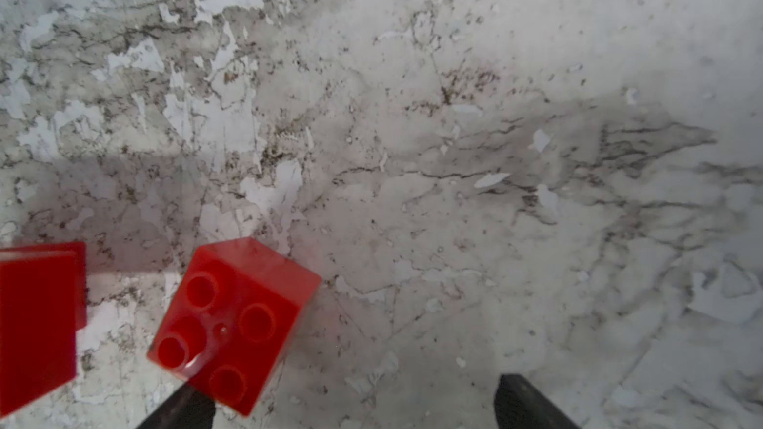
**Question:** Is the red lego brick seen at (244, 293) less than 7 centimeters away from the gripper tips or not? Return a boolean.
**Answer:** True

